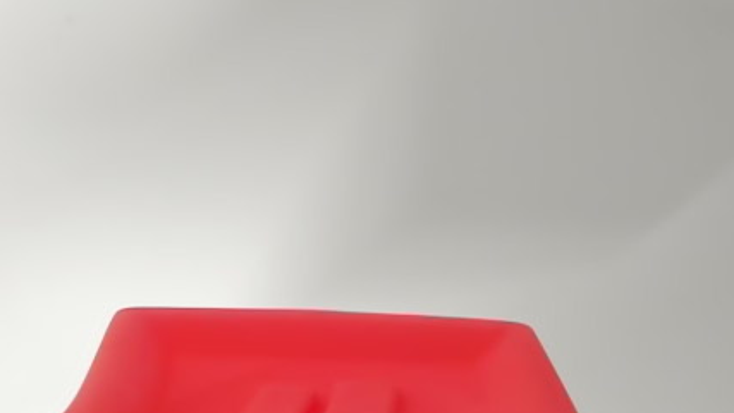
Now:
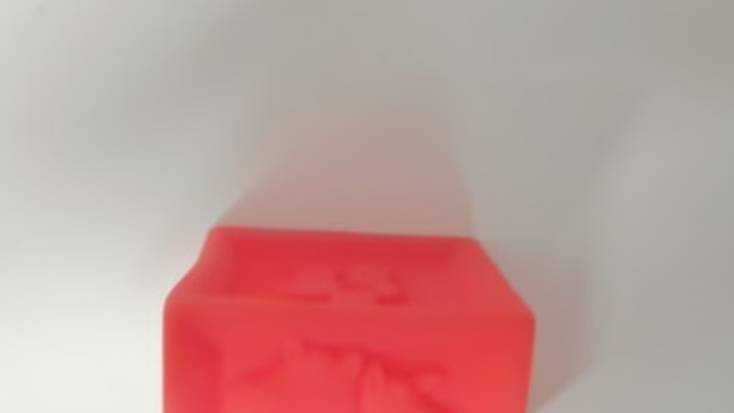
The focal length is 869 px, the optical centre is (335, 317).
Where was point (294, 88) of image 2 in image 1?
[286, 92]
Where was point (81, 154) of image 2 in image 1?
[100, 147]
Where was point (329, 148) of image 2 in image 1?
[316, 144]
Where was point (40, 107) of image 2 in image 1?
[65, 107]
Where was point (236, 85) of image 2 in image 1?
[236, 88]
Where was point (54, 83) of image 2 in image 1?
[77, 86]
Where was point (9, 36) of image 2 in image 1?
[39, 45]
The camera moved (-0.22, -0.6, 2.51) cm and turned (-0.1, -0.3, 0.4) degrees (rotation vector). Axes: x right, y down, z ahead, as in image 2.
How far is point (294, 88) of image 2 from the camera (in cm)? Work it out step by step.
In image 1: (286, 92)
Lens distortion: small
Without the rotation = (286, 92) rotated by (0.1, 0.3, -0.4) degrees = (289, 91)
Parallax in x = 289 - 294 = -5 px, too small to triangulate
Depth ≈ 16.7 cm
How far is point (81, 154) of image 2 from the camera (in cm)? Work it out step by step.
In image 1: (100, 147)
Lens distortion: small
Without the rotation = (100, 147) rotated by (0.1, 0.3, -0.4) degrees = (104, 147)
Parallax in x = 104 - 81 = 23 px
Pixels from centre = 104 - 335 = -231 px
Depth = (focal length * move right - pixels from centre * move ahead) / parallax = (869 * (-0.22) - (-231) * 2.51) / 23 = (-191.18 - (-579.81)) / 23 = 388.63 / 23 = 16.9 cm
